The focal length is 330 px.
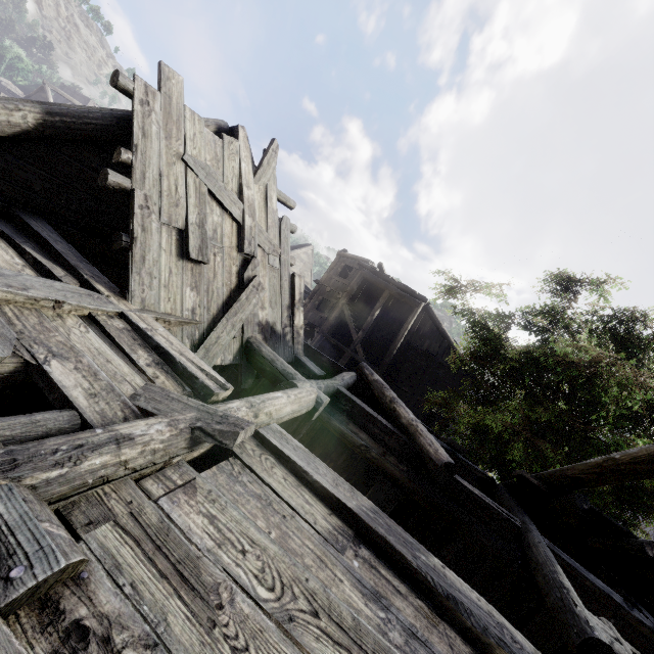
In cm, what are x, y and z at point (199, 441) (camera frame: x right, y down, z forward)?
(-93, 84, 240)

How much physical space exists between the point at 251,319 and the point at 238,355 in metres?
0.71

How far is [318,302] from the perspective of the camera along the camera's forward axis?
22.8 meters

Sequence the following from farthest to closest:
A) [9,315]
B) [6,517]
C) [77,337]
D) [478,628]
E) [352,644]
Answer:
[77,337], [9,315], [478,628], [352,644], [6,517]

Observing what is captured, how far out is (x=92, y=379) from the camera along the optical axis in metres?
2.53

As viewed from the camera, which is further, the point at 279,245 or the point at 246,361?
the point at 279,245

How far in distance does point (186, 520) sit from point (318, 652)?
3.05 feet

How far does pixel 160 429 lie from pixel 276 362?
3.50 metres

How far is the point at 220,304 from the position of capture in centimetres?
543

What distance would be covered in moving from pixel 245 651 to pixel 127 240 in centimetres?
432

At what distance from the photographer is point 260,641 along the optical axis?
59.1 inches

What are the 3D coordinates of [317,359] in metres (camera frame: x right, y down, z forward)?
(-0.29, 0.96, 9.70)

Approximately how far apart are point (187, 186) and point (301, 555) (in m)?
5.01

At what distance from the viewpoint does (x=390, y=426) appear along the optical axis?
6797mm

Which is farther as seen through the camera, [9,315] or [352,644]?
[9,315]

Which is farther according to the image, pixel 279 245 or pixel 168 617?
pixel 279 245

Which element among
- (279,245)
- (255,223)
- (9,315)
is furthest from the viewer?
(279,245)

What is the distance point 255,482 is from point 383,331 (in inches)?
846

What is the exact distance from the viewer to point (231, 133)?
638 cm

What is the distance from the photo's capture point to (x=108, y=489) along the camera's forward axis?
1727mm

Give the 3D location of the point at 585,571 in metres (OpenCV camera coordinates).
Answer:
(4.48, 4.25, 5.68)

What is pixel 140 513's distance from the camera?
1.71 meters

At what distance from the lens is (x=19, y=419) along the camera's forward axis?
1.88 metres
